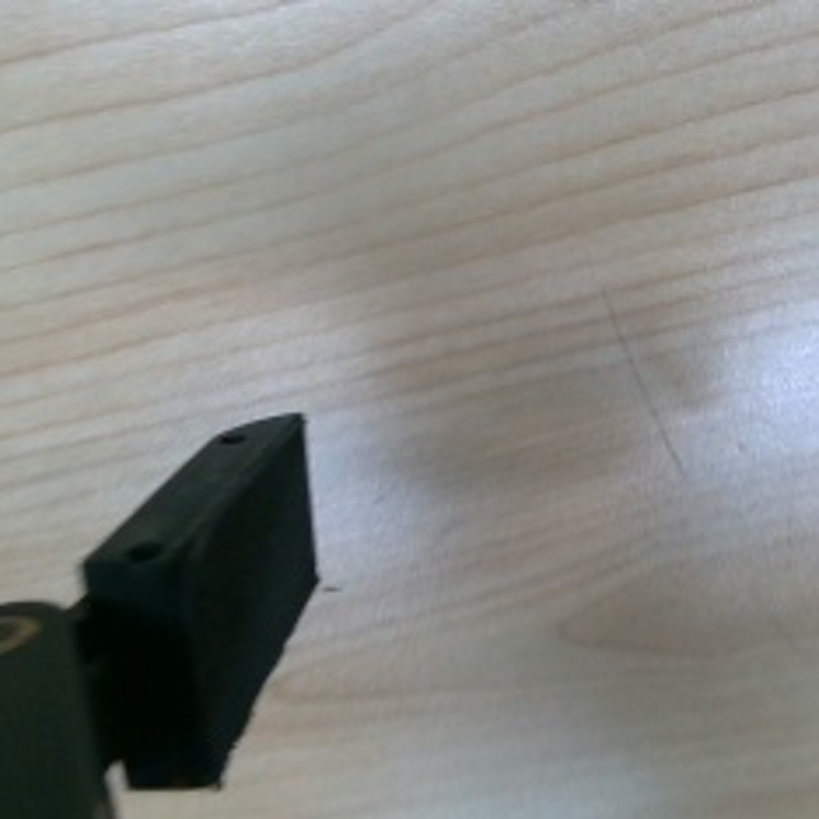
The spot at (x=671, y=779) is 0.0 cm above the table.
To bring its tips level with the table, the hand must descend 2.4 cm.
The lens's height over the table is 13.0 cm.
